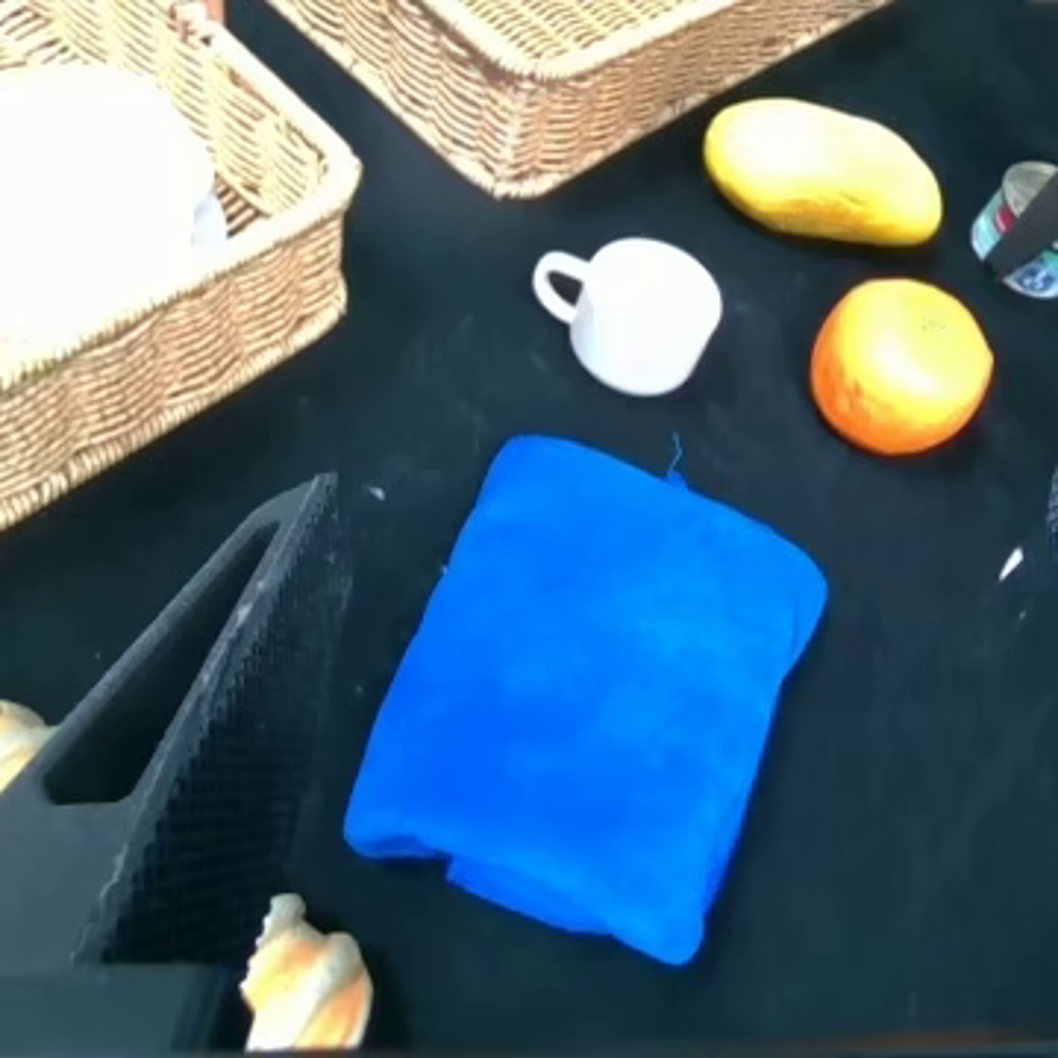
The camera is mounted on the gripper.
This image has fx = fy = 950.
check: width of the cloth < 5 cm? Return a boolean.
false
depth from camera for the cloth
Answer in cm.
28.8 cm
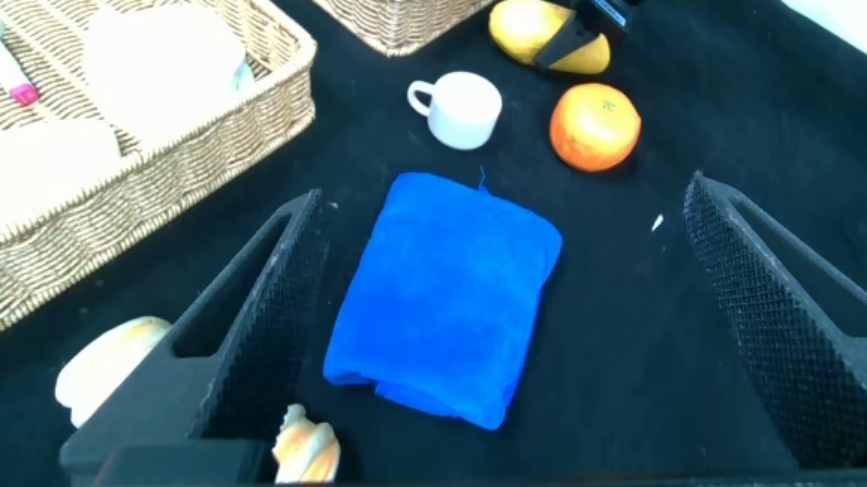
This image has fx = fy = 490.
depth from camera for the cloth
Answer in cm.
29.3 cm
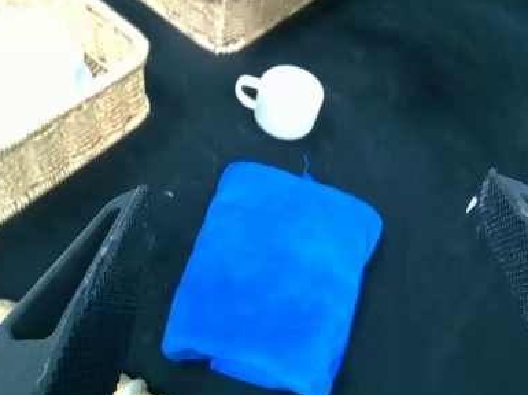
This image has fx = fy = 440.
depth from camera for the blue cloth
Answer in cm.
28.9 cm
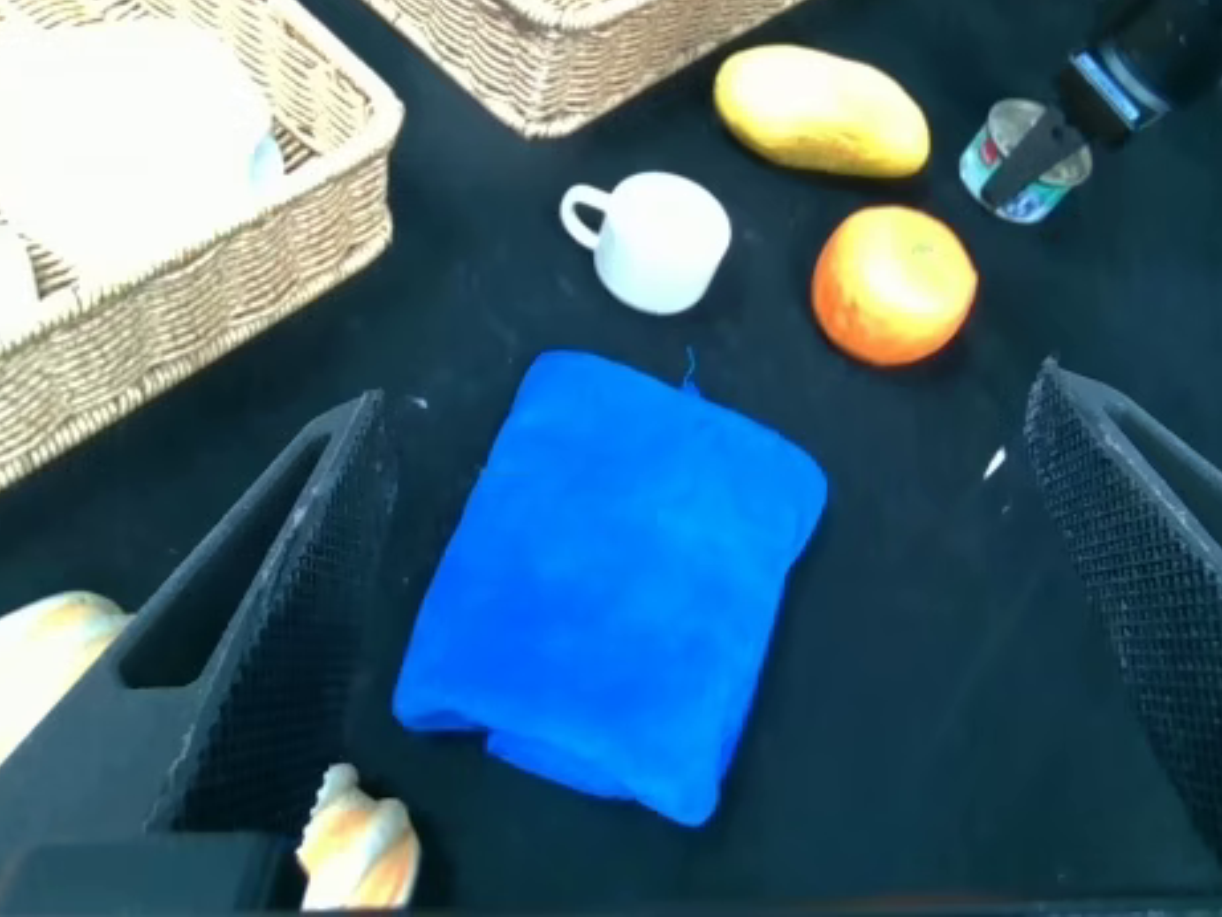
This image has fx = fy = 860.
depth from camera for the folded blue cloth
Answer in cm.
28.9 cm
